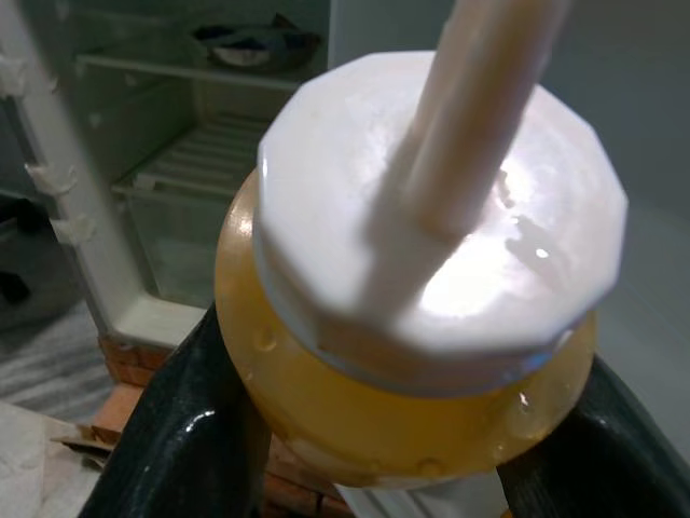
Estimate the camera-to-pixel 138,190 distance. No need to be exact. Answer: 61 centimetres.
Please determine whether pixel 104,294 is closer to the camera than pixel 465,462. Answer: No.
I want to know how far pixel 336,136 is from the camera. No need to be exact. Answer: 6 centimetres.
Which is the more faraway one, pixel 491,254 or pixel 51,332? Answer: Pixel 51,332.
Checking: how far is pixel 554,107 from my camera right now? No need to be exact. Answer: 6 centimetres.
